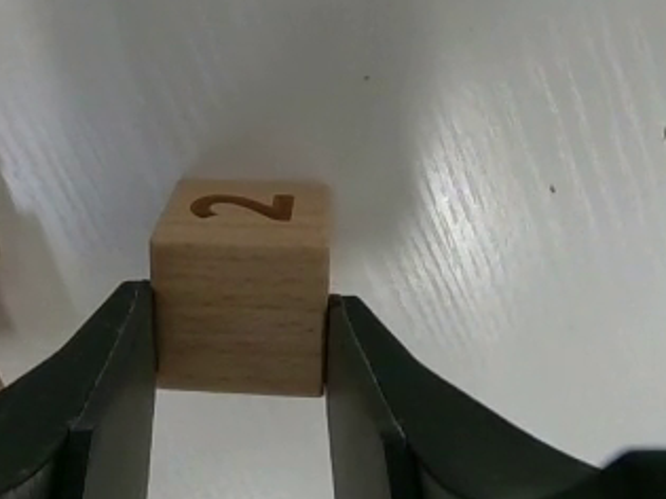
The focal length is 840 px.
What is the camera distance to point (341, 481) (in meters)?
0.125

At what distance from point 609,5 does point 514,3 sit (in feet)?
0.054

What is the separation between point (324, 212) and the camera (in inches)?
5.78

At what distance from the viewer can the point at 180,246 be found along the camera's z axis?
13.4 centimetres

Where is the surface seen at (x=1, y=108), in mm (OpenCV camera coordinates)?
(-64, -27, 154)

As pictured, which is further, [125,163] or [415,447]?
[125,163]

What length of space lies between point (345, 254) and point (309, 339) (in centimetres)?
3.2

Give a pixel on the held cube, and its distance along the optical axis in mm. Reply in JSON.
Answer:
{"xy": [239, 250], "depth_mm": 134}

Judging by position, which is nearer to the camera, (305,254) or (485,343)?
(305,254)

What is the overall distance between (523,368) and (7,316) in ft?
0.361

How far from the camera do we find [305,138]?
15.8cm

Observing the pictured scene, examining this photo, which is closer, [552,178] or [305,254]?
[305,254]

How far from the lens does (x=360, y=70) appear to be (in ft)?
0.501

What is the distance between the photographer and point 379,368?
4.10 inches

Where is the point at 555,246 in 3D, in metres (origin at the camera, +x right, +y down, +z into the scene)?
(0.043, -0.001, 0.169)

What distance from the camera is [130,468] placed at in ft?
0.367

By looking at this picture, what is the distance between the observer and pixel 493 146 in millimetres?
160

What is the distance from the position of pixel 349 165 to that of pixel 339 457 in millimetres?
58
